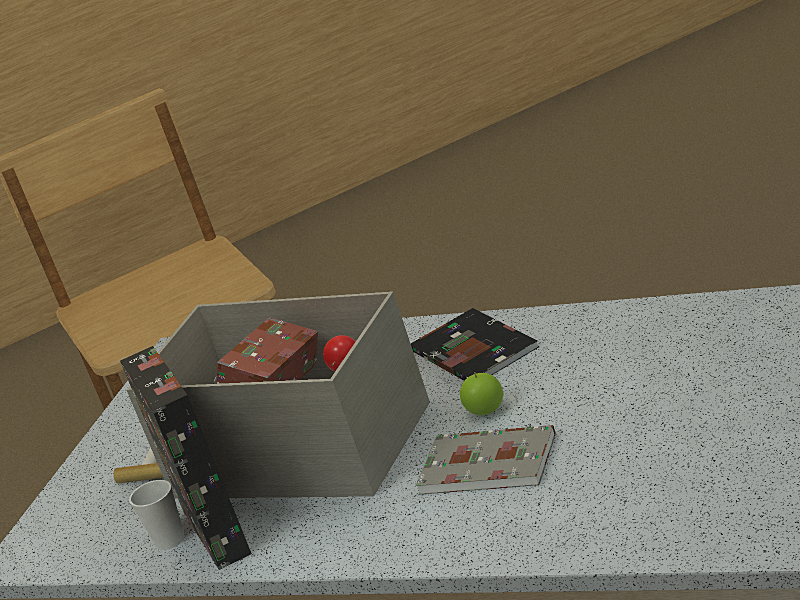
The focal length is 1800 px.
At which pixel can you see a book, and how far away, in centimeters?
(474, 345), 313.6 centimeters

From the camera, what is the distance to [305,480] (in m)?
2.87

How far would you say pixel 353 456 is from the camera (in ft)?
9.21

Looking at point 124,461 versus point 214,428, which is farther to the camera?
point 124,461

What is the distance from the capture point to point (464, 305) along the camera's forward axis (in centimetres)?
465.9

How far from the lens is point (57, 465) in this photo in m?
4.54

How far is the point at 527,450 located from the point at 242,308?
1.917 ft

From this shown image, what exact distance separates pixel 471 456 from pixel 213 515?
41.3 centimetres

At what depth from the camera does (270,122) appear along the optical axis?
5.35 metres

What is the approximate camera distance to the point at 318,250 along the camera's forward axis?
520.7cm

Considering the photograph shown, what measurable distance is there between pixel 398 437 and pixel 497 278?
185.0cm

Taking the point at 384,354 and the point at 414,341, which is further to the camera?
the point at 414,341

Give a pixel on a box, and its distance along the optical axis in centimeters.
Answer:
[270,354], 291.6 centimeters

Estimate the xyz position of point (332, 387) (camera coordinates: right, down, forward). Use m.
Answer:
(-0.103, 0.133, 2.746)

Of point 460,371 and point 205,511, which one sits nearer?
point 205,511

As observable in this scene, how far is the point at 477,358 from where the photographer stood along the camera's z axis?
3.09 metres

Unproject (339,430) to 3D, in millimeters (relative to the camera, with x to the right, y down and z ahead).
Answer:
(-94, 202, 2789)

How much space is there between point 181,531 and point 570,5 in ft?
10.35

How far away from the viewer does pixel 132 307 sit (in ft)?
13.50
